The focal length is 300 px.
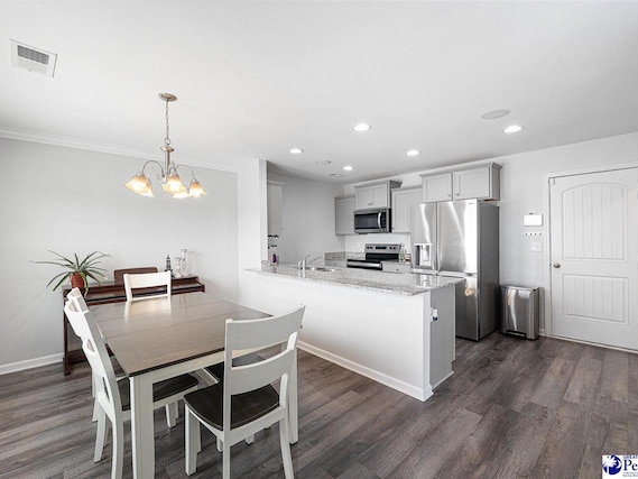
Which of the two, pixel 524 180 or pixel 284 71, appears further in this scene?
pixel 524 180

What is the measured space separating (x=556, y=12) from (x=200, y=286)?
3966 mm

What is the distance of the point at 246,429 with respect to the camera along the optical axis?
4.69ft

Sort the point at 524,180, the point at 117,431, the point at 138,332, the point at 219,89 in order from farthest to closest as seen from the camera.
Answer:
1. the point at 524,180
2. the point at 219,89
3. the point at 138,332
4. the point at 117,431

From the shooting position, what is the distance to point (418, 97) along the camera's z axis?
2.36m

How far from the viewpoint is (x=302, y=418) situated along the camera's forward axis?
2148 millimetres

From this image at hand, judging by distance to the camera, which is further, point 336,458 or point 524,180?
point 524,180

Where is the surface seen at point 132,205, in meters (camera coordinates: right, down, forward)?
(-2.35, -0.42, 3.69)

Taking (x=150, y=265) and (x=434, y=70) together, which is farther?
(x=150, y=265)

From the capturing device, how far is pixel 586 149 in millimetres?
3598

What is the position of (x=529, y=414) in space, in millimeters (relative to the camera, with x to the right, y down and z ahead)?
(1542, 1282, 2201)

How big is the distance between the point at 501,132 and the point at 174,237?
4175mm

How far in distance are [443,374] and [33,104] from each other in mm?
4213

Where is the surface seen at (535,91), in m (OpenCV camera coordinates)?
(1.64, -1.13, 2.29)

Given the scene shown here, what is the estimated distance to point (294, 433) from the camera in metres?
1.89

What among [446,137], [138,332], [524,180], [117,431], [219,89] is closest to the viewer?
[117,431]

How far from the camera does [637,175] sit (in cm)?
330

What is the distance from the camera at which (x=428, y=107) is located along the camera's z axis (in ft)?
8.39

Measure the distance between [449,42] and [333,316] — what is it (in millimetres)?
2468

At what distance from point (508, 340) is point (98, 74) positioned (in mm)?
4883

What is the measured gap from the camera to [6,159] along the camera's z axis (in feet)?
9.65

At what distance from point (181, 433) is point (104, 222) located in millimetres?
2681

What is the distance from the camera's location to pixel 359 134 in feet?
10.6
